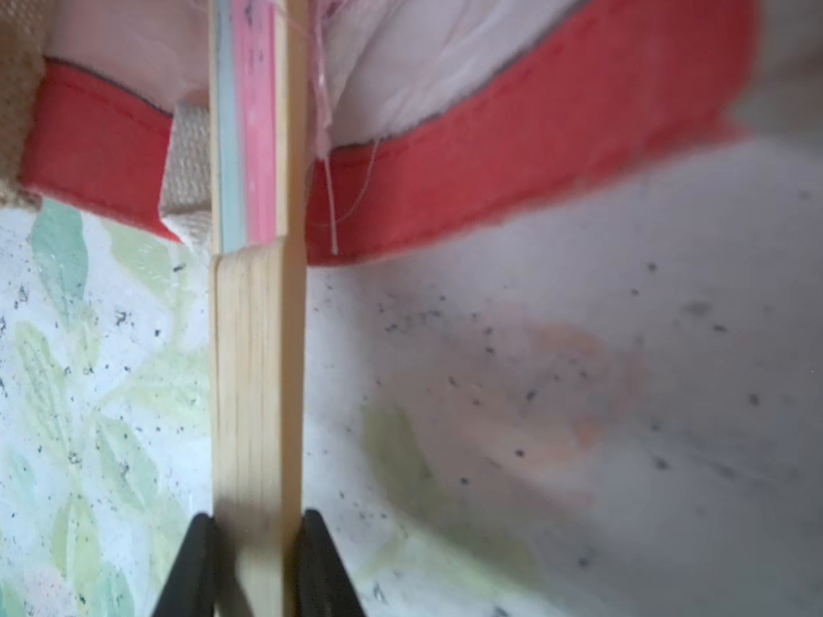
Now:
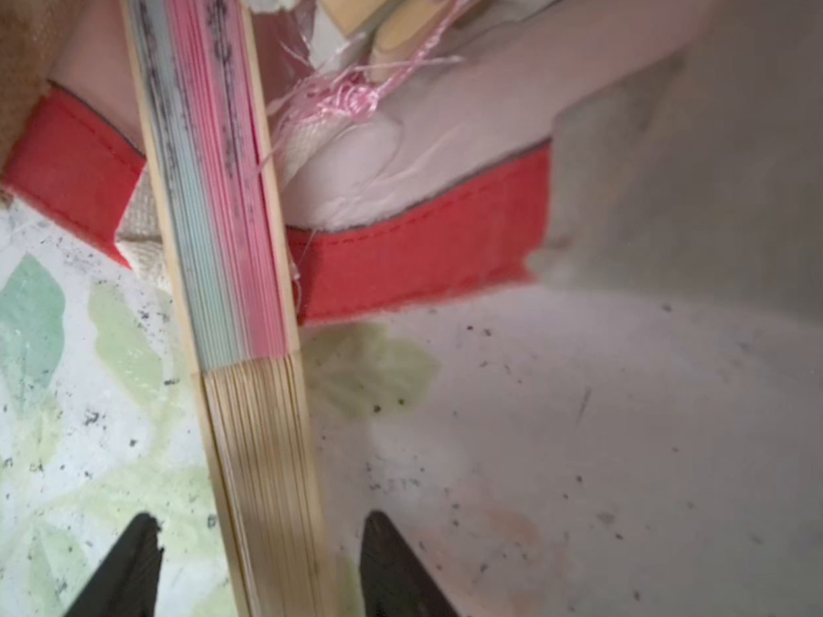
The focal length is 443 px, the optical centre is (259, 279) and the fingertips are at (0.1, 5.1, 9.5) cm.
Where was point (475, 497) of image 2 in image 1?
[512, 316]
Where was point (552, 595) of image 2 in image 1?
[626, 414]
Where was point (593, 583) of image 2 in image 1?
[683, 392]
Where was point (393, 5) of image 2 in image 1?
out of view
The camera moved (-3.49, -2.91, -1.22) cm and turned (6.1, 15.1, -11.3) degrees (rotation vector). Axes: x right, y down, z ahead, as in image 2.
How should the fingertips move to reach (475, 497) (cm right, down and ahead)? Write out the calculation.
In image 1: (512, 316)
Lens distortion: small
Without the rotation = (512, 316) rotated by (-6.1, -15.1, 11.3) degrees = (363, 392)
Disparity in x = 363 − 475 = -112 px
Pixels from centre = 363 − 259 = 104 px
Depth = (focal length × move right − pixels from centre × move ahead) ÷ disparity = (443 × (-3.49) − 104 × (-1.22)) ÷ (-112) = (-1546.07 − (-126.88)) ÷ (-112) = -1419.19 ÷ (-112) = 12.7 cm
Right of the camera ≈ 6.2 cm
Down from the camera ≈ 5.8 cm
Offset = (right, down, depth) − fingertips = (6.2, 5.8, 12.7) − (0.1, 5.1, 9.5) = (6.1, 0.7, 3.2) cm
Would the fingertips close on that exact spot? no
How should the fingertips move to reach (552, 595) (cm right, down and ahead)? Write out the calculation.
In image 1: (626, 414)
Lens distortion: small
Without the rotation = (626, 414) rotated by (-6.1, -15.1, 11.3) degrees = (440, 494)
Disparity in x = 440 − 552 = -112 px
Pixels from centre = 440 − 259 = 181 px
Depth = (focal length × move right − pixels from centre × move ahead) ÷ disparity = (443 × (-3.49) − 181 × (-1.22)) ÷ (-112) = (-1546.07 − (-220.82)) ÷ (-112) = -1325.25 ÷ (-112) = 11.8 cm
Right of the camera ≈ 7.8 cm
Down from the camera ≈ 7.8 cm
Offset = (right, down, depth) − fingertips = (7.8, 7.8, 11.8) − (0.1, 5.1, 9.5) = (7.7, 2.7, 2.3) cm
Would the fingertips close on that exact spot? no
